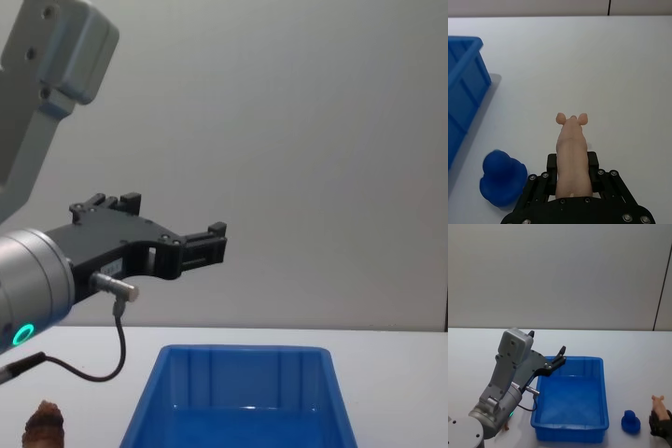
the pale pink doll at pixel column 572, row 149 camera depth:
15.6 cm
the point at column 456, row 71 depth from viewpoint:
21.5 cm
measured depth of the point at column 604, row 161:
21.0 cm
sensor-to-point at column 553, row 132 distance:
24.1 cm
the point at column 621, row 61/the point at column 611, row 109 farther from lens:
the point at column 621, row 61
